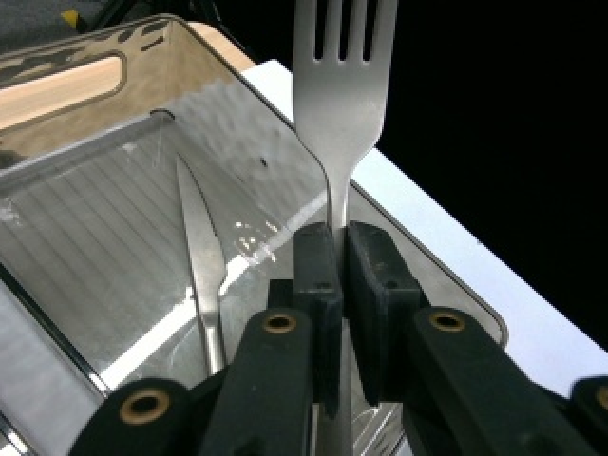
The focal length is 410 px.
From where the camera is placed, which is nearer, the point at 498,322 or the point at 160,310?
the point at 498,322

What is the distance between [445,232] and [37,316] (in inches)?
11.45

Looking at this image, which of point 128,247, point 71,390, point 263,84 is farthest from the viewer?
point 263,84

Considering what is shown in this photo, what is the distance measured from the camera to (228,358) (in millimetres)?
226

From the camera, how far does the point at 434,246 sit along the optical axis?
329mm

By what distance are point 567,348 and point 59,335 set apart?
34.4cm

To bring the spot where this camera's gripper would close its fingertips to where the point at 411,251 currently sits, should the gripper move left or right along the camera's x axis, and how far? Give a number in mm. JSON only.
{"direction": "right", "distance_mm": 48}

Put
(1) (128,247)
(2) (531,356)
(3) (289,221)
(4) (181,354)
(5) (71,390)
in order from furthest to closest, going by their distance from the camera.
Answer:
(2) (531,356), (3) (289,221), (1) (128,247), (4) (181,354), (5) (71,390)

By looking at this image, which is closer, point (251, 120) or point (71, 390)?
point (71, 390)

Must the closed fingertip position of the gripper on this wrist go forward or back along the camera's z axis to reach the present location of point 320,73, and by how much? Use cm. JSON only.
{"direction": "back", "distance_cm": 2.1}

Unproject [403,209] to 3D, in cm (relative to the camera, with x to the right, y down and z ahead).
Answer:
(8.2, -1.5, 33.8)

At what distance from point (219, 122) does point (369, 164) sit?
13.9cm

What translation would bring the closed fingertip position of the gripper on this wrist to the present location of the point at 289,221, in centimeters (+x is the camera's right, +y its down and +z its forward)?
(-1.9, -1.2, 16.3)

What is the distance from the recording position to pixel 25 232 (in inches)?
8.96

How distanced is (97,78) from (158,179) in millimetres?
69

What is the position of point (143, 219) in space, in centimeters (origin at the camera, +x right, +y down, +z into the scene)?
(-9.9, -0.5, 25.5)

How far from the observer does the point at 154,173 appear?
274mm

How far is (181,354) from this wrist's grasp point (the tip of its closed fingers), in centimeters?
14.3

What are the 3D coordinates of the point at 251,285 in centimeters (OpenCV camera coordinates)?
(-3.2, 3.6, 25.5)

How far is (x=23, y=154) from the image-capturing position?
0.242 m

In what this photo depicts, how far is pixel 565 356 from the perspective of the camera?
313 mm

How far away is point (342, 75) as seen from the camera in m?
0.092

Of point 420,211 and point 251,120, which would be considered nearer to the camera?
point 251,120

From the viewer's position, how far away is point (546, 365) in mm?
303

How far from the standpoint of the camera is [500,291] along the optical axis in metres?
0.327

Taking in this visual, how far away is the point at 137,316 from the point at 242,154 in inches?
4.73

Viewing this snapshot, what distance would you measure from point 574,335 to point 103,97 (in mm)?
386
